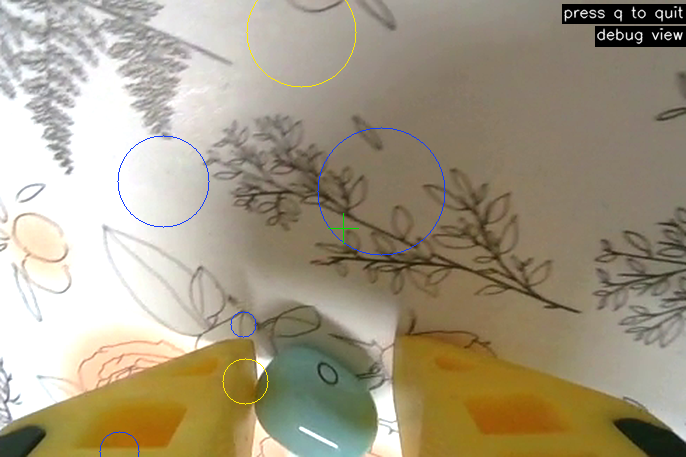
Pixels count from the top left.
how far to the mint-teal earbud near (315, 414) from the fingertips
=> 0.9 cm
